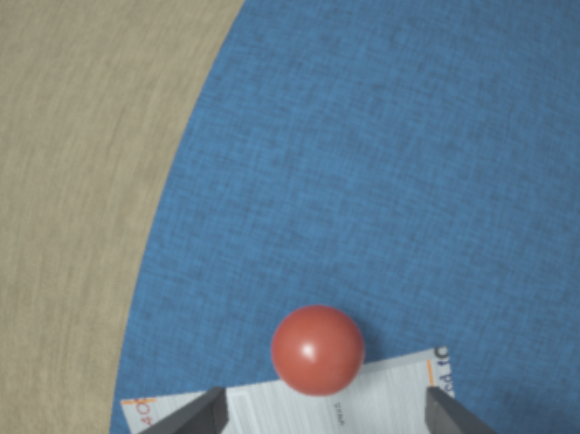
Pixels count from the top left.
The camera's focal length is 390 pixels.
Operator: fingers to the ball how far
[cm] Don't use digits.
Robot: Seven centimetres
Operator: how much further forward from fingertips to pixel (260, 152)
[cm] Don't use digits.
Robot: Fourteen centimetres
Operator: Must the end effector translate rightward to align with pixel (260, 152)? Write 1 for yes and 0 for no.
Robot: 0
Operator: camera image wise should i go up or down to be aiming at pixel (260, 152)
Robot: Up
